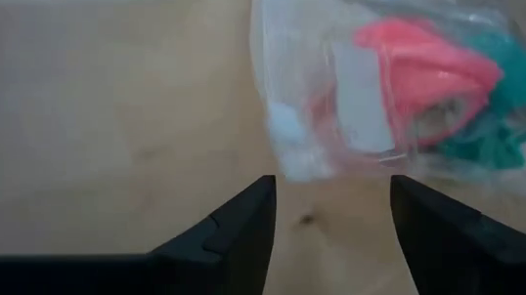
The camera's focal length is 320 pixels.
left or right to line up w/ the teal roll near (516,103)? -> right
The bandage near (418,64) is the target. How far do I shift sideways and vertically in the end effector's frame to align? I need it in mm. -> 43 right, 36 up
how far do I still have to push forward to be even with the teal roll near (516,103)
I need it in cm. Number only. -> 4.6
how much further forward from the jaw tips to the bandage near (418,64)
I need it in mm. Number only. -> 52
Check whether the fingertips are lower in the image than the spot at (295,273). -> no
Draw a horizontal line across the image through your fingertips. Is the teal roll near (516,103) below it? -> no
